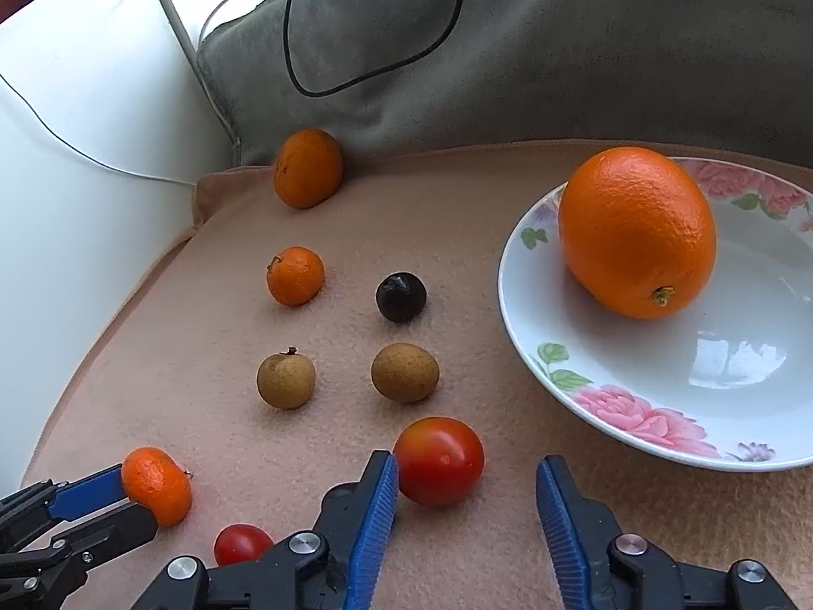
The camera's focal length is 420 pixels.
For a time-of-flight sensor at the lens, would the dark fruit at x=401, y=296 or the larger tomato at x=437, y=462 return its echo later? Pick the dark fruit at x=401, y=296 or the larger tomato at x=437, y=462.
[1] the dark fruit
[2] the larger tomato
[1] the dark fruit
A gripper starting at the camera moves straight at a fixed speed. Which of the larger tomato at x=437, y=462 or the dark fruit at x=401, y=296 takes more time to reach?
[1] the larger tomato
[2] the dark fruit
[2] the dark fruit
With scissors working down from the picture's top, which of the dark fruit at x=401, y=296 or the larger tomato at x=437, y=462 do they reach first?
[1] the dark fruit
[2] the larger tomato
[1] the dark fruit
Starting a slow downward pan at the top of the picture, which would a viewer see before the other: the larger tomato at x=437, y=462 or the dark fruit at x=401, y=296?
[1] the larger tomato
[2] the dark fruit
[2] the dark fruit
